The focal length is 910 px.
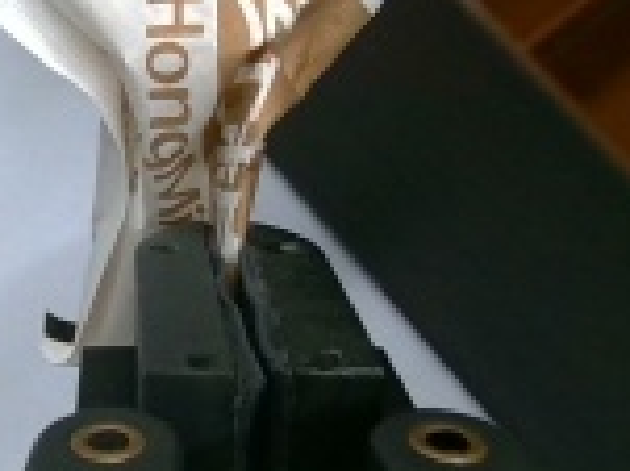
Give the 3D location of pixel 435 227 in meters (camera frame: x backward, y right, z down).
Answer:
(-0.149, 0.018, -0.001)

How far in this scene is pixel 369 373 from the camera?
0.250 ft

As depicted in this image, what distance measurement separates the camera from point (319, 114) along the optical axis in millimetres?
154

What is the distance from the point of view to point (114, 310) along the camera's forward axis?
10.8cm

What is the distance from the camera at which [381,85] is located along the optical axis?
0.456ft

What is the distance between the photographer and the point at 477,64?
125 millimetres

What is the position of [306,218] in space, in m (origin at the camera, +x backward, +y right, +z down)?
(-0.172, -0.002, -0.003)

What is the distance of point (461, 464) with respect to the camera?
2.76 inches

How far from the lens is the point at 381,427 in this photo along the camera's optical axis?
0.242ft

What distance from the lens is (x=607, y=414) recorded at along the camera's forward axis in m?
0.14
